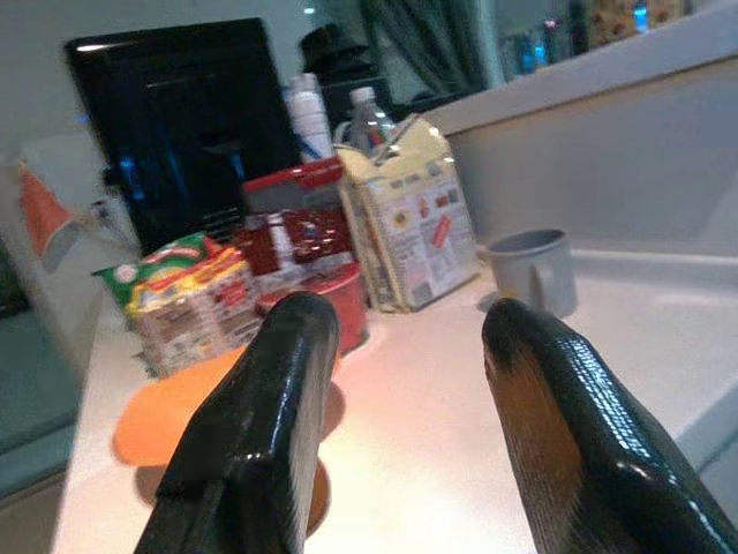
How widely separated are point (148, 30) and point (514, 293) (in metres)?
0.618

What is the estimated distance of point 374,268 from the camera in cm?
60.4

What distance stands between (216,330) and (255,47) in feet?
1.464

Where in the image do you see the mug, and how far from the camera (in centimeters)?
(531, 270), 44.8 centimeters

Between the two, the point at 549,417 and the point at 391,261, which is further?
the point at 391,261

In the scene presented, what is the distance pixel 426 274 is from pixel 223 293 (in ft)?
0.817

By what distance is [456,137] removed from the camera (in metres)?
0.635

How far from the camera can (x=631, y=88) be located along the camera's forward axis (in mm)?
423

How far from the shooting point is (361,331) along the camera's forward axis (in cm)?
54.3

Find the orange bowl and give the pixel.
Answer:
(173,416)

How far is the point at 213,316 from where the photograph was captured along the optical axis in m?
0.554

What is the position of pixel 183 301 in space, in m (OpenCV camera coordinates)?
(-0.216, 0.029, 0.536)

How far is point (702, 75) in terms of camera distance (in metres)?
0.375

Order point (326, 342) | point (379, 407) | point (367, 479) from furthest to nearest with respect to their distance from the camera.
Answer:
point (379, 407)
point (367, 479)
point (326, 342)

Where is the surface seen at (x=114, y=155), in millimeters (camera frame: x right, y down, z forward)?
(-363, -171, 656)

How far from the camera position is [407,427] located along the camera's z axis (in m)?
0.362

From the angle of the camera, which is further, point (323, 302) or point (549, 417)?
point (323, 302)

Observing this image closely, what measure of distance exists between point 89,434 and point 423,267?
0.426 m

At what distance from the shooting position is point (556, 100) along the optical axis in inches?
19.07
